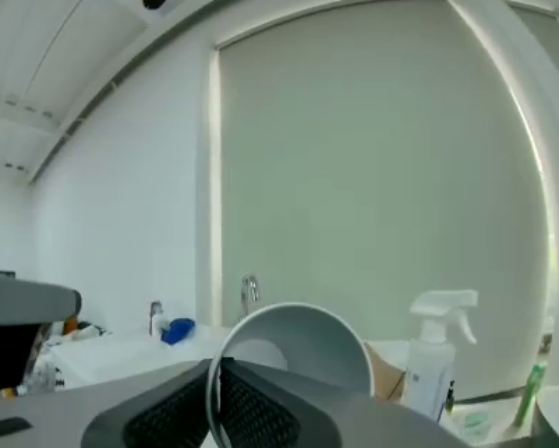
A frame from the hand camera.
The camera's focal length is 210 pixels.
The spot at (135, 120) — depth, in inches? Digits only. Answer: 46.6
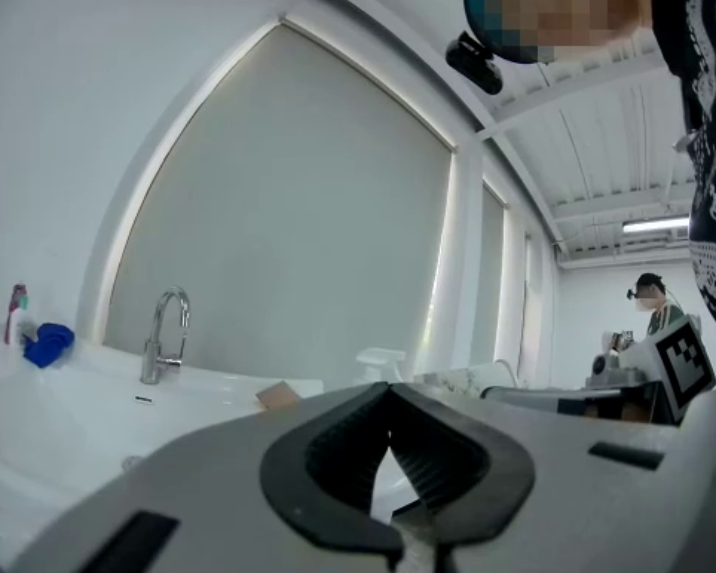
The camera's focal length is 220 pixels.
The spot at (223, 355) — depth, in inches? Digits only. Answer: 30.5
